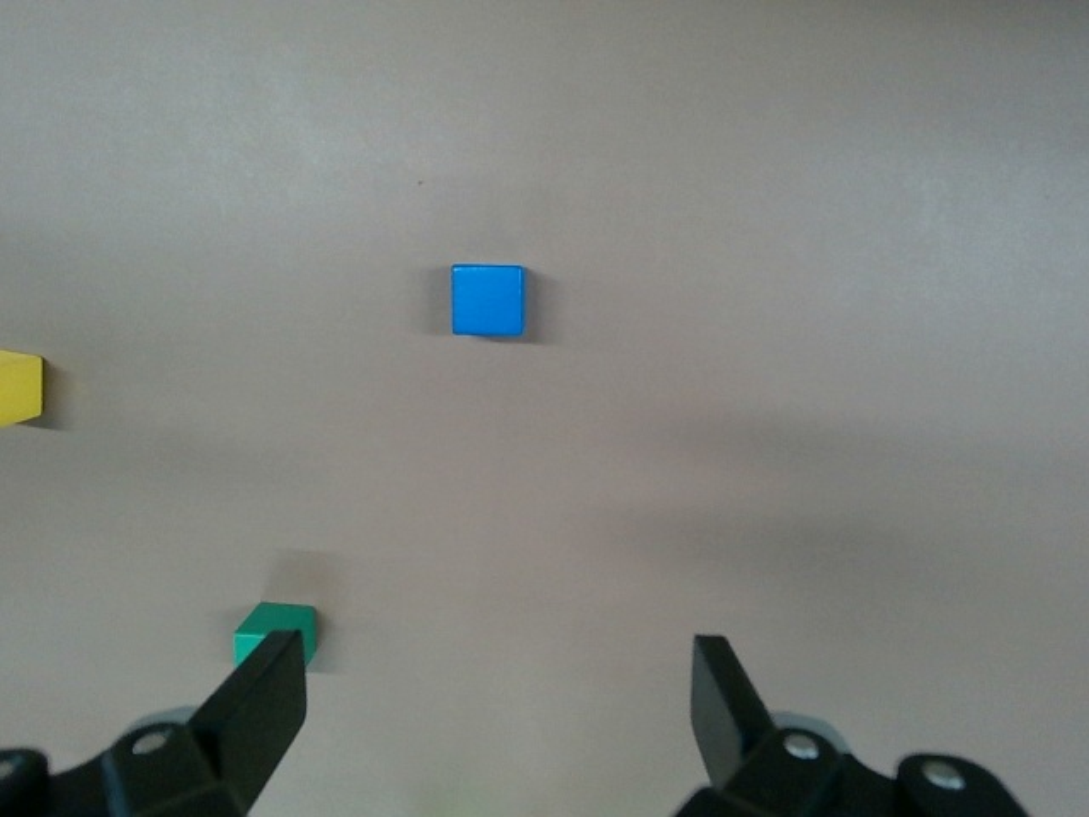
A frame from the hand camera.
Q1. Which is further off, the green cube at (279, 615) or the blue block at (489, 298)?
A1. the green cube

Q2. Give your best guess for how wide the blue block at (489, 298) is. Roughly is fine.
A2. 0.05m

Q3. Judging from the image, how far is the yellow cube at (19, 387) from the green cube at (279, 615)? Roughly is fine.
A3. 0.27m

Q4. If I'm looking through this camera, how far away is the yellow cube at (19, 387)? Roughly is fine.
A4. 0.51m

